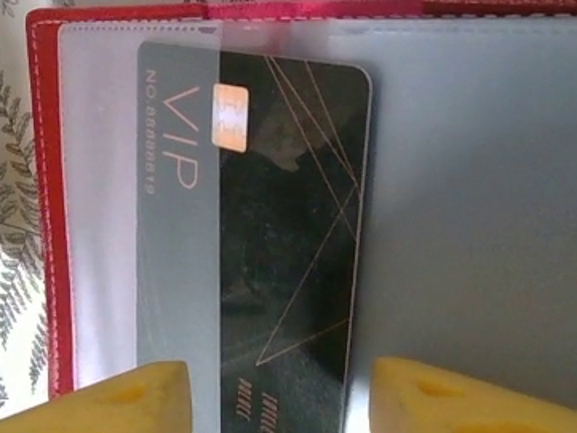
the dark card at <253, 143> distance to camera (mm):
110
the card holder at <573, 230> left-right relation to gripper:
right
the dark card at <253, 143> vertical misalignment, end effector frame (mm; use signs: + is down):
-26
